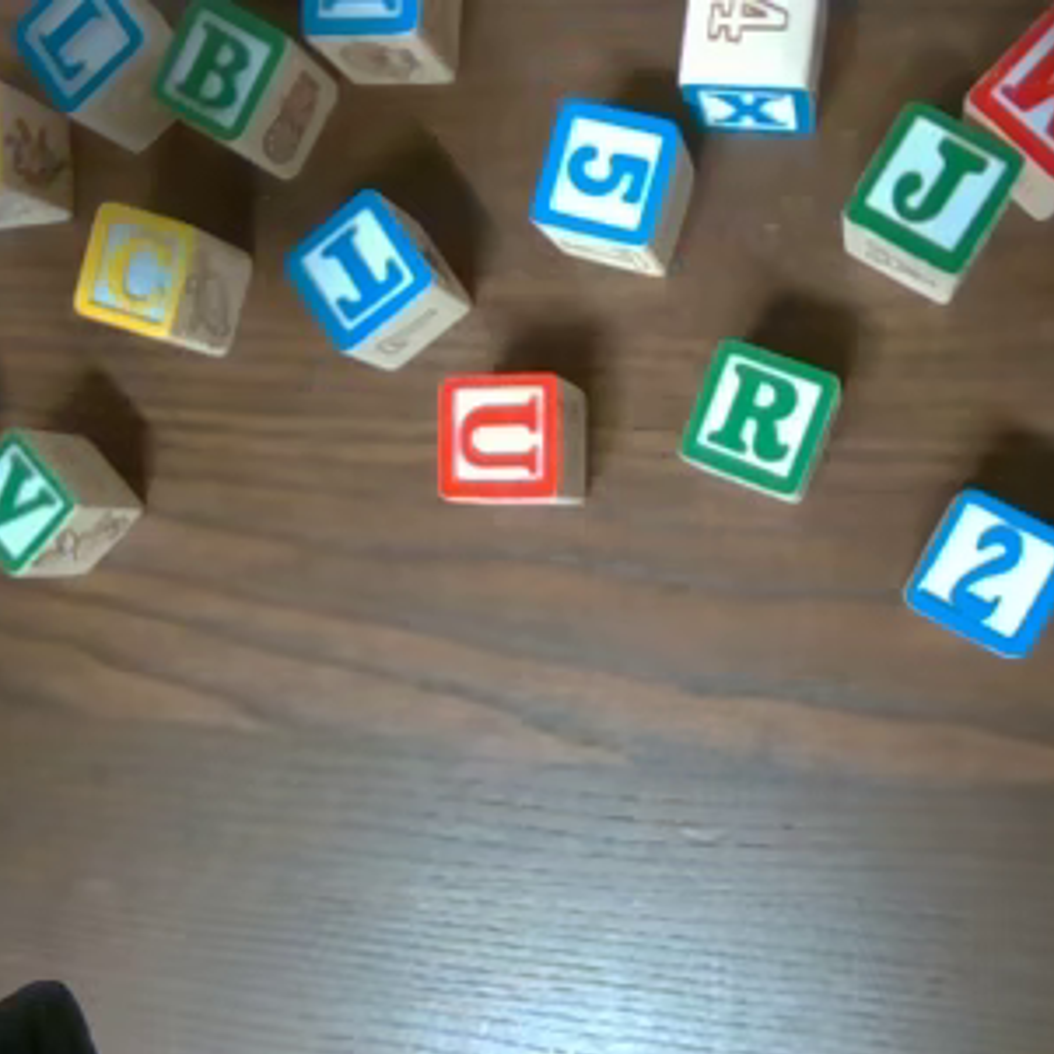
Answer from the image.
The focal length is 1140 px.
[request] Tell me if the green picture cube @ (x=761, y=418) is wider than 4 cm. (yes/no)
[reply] no
